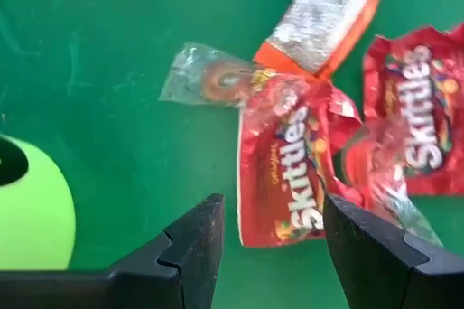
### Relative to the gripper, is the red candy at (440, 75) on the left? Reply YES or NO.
NO

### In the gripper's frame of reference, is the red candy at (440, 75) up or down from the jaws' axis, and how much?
up 4.6 centimeters

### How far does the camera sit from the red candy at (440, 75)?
13.2 centimeters

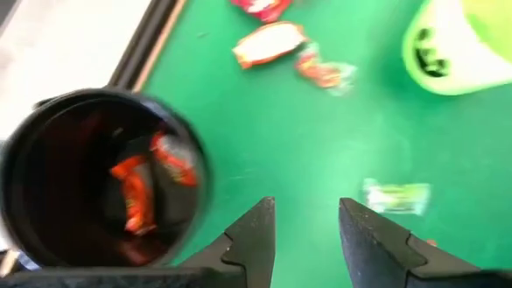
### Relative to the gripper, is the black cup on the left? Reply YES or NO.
YES

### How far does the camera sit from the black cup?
24.9 centimeters

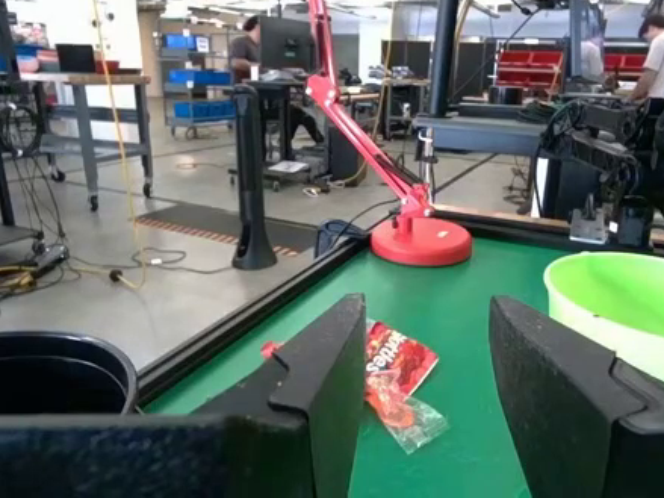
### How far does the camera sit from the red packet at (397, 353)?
41.0 centimeters

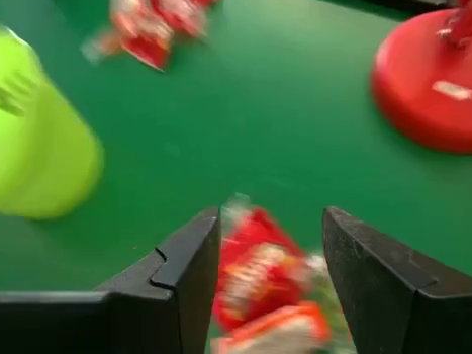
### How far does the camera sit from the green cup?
22.3 centimeters

